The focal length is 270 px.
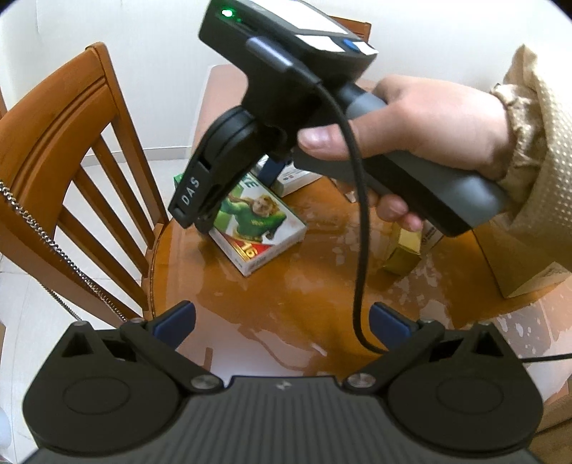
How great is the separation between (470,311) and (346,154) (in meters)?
0.243

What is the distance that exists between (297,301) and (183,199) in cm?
12.4

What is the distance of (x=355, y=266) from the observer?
0.817ft

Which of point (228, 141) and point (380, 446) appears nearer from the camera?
point (380, 446)

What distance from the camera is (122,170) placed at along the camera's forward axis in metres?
1.301

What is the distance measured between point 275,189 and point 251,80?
0.569 feet

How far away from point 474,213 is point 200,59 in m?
1.276

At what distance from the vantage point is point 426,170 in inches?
4.45

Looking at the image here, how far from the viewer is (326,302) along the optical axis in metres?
0.223

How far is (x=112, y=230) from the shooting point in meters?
0.425

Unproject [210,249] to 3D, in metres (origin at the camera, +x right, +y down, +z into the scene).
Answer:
(-0.067, 0.008, 0.239)

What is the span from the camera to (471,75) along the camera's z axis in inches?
41.41

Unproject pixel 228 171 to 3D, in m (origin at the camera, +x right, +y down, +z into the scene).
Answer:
(-0.032, -0.040, 0.148)

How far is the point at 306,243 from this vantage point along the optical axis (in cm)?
25.7

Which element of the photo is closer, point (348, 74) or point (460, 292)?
point (348, 74)

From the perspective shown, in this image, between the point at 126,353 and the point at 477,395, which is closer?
the point at 477,395

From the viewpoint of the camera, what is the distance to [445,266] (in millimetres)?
266

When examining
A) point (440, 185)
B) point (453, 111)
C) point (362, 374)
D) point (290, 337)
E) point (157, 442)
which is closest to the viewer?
point (157, 442)

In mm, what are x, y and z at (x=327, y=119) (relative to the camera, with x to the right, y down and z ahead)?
(23, -63, 128)

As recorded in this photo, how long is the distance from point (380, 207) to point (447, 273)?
184 millimetres

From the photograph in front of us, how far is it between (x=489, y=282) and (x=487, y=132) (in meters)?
0.268

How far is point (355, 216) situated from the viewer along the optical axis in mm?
289

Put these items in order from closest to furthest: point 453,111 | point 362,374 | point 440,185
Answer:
point 362,374
point 453,111
point 440,185
